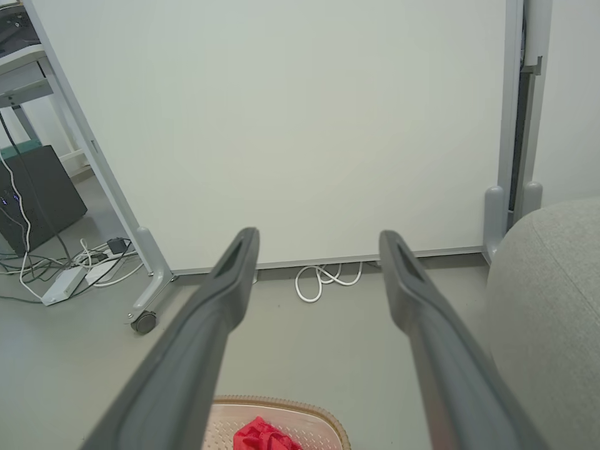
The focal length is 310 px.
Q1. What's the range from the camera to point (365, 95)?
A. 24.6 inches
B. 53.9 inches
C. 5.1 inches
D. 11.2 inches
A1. A

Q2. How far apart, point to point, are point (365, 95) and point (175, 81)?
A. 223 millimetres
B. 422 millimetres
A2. B

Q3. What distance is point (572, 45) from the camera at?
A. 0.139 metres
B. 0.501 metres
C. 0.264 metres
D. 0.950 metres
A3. B

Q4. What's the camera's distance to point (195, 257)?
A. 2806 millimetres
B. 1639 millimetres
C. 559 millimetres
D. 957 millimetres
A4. D

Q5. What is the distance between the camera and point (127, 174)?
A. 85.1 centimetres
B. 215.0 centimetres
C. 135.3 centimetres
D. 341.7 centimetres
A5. A

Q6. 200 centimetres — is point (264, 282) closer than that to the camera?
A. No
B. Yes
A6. B

